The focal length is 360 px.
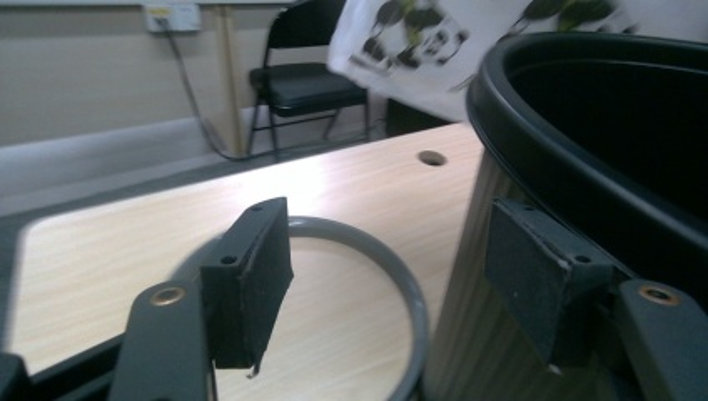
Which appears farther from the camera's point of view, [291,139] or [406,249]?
[291,139]

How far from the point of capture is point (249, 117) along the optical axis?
64.46 inches

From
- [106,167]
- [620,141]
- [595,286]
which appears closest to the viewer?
[595,286]

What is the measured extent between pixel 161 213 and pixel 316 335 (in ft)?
0.841

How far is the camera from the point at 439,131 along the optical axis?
0.696 metres

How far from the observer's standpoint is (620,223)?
8.4 centimetres

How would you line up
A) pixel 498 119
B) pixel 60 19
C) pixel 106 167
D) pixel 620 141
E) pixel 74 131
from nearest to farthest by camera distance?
pixel 498 119 < pixel 620 141 < pixel 60 19 < pixel 74 131 < pixel 106 167

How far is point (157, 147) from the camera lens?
159.6 centimetres

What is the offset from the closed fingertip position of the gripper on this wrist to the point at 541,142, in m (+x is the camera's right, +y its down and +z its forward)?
(0.045, -0.023, -0.006)

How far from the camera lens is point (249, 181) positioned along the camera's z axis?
1.685 ft

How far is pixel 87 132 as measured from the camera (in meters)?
1.318

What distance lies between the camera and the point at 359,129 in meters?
2.043

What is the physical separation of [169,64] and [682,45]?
58.51 inches

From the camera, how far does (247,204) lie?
18.66 inches

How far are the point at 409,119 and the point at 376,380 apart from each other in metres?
1.541

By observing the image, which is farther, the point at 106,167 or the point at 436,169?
the point at 106,167

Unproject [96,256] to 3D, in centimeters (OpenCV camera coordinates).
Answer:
(-27.6, 6.1, 38.5)

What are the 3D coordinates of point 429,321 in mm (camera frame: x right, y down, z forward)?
(76, 121, 357)

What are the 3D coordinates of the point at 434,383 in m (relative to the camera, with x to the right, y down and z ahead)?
(0.055, 0.124, 0.243)

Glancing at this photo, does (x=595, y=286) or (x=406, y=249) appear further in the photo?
(x=406, y=249)

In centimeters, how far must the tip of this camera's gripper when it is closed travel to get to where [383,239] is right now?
33.5

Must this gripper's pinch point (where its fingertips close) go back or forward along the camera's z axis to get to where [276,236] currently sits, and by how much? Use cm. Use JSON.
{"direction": "back", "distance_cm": 2.3}

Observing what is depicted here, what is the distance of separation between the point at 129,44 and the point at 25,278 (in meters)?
1.161

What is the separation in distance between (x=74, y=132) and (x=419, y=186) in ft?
4.467

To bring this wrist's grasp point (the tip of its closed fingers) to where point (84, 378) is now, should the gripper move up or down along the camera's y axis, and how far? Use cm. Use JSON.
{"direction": "down", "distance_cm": 2.3}

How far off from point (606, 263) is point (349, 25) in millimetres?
269

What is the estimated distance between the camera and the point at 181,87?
1405 millimetres
